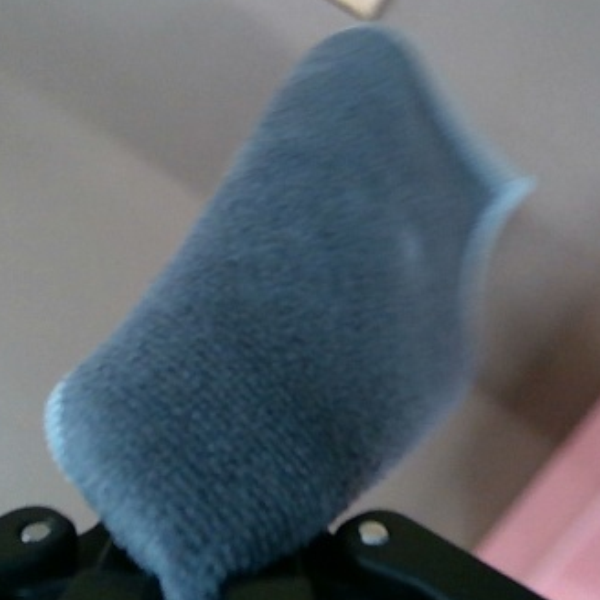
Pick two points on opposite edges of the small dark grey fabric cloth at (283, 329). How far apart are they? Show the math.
Physical size ~ 5.8 cm
Opposite edges: (179, 251), (424, 434)
Apparent size = sqrt((424 - 179)**2 + (434 - 251)**2) = 306 px
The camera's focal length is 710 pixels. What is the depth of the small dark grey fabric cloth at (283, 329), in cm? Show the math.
Depth = focal length * physical size / apparent size = 710 * 5.8 / 306 = 13.5 cm
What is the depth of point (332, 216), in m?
0.14
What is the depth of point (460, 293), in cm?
15.8
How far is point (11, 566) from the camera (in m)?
0.10
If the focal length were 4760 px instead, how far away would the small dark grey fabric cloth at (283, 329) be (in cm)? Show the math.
Depth = focal length * physical size / apparent size = 4760 * 5.8 / 306 = 90.2 cm
